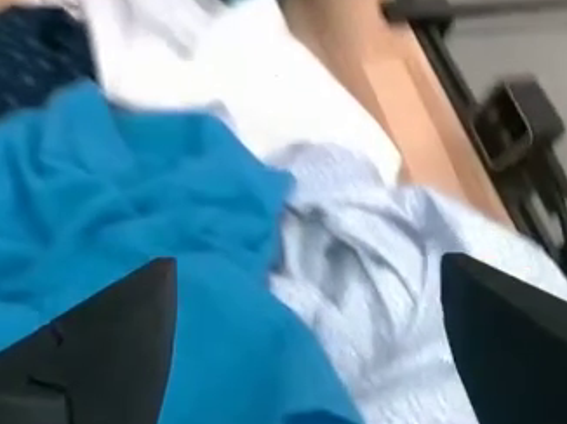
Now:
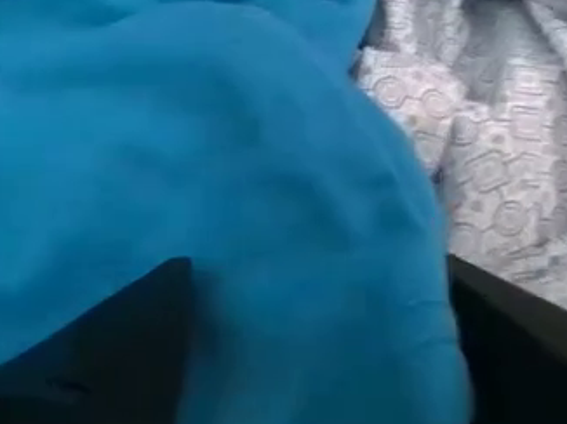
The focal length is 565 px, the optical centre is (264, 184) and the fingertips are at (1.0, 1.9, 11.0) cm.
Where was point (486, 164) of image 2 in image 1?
[336, 333]
